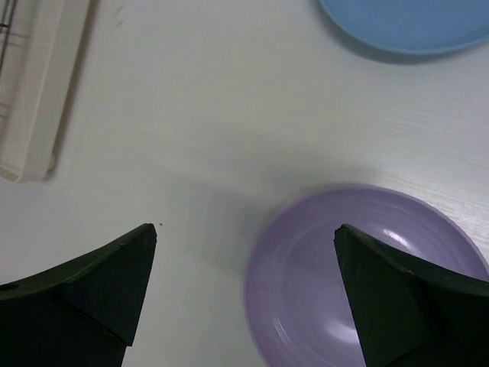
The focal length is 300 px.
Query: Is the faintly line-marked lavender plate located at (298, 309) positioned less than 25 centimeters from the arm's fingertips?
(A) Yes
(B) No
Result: (A) Yes
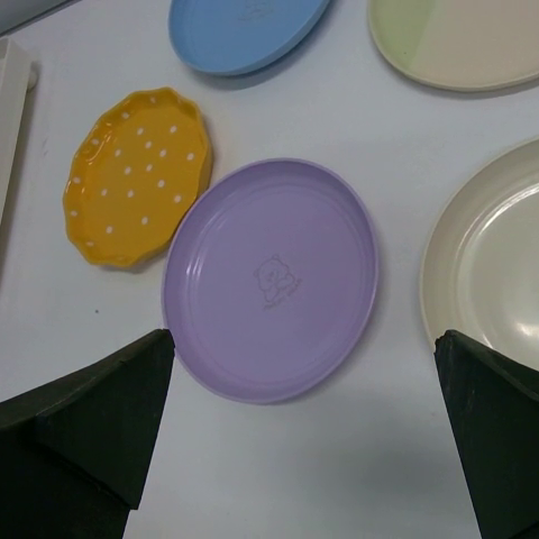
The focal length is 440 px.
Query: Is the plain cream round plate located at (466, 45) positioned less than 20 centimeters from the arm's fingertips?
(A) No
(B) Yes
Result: (A) No
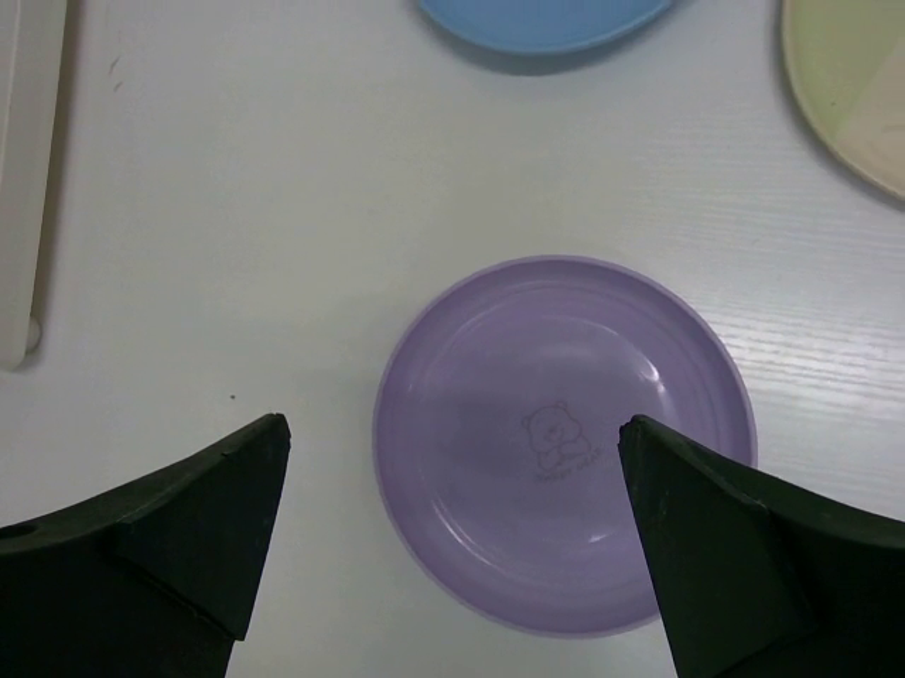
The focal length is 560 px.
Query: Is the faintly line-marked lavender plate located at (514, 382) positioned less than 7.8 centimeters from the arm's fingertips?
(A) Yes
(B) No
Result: (B) No
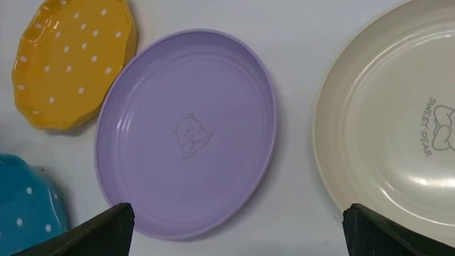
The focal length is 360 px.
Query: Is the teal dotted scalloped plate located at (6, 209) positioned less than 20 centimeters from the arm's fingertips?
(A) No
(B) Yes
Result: (A) No
